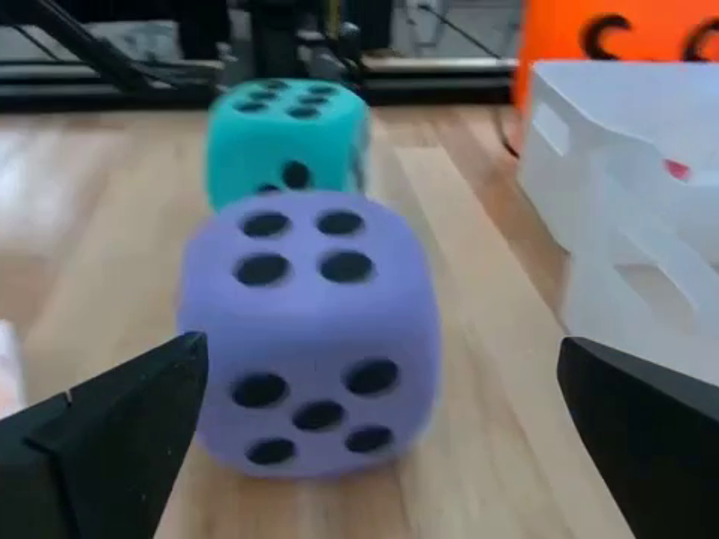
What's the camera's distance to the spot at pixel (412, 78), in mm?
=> 527
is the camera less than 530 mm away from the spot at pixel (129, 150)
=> yes
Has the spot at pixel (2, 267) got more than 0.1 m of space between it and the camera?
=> yes
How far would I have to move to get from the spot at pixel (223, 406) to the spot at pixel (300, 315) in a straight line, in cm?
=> 3.8
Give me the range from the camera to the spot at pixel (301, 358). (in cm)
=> 13.7
